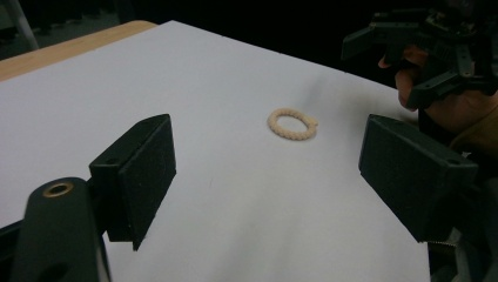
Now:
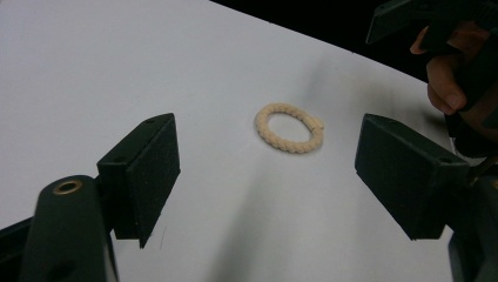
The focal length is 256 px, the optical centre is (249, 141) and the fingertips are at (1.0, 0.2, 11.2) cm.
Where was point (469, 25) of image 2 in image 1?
[414, 49]
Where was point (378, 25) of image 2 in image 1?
[347, 48]
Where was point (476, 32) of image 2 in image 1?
[421, 51]
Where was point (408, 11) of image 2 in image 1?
[368, 38]
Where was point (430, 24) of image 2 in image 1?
[387, 46]
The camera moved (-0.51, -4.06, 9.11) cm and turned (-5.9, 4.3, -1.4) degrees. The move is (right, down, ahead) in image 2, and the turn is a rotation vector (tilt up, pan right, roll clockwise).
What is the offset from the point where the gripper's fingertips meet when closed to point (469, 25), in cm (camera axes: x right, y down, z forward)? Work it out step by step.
Same point in image 1: (414, 49)
Lens distortion: small
Without the rotation = (414, 49) rotated by (5.9, -4.3, 1.4) degrees = (397, 27)
Parallax in x = 397 − 469 = -72 px
Pixels from centre = 397 − 249 = 148 px
Depth = (focal length × move right − pixels from centre × move ahead) / parallax = (256 × (-0.51) − 148 × 9.11) / (-72) = (-130.56 − 1348.28) / (-72) = -1478.84 / (-72) = 20.5 cm
Right of the camera ≈ 17.8 cm
Down from the camera ≈ -9.4 cm
From the fingertips = (right, down, depth) − fingertips = (17.8, -9.4, 20.5) − (1.0, 0.2, 11.2) = (16.8, -9.6, 9.3) cm
Between the fingers? no
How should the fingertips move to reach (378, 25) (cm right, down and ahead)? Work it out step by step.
Same point in image 1: (347, 48)
Lens distortion: small
Without the rotation = (347, 48) rotated by (5.9, -4.3, 1.4) degrees = (332, 22)
Parallax in x = 332 − 378 = -46 px
Pixels from centre = 332 − 249 = 83 px
Depth = (focal length × move right − pixels from centre × move ahead) / parallax = (256 × (-0.51) − 83 × 9.11) / (-46) = (-130.56 − 756.13) / (-46) = -886.69 / (-46) = 19.3 cm
Right of the camera ≈ 9.9 cm
Down from the camera ≈ -8.8 cm
From the fingertips = (right, down, depth) − fingertips = (9.9, -8.8, 19.3) − (1.0, 0.2, 11.2) = (8.9, -9.0, 8.1) cm
Between the fingers? no
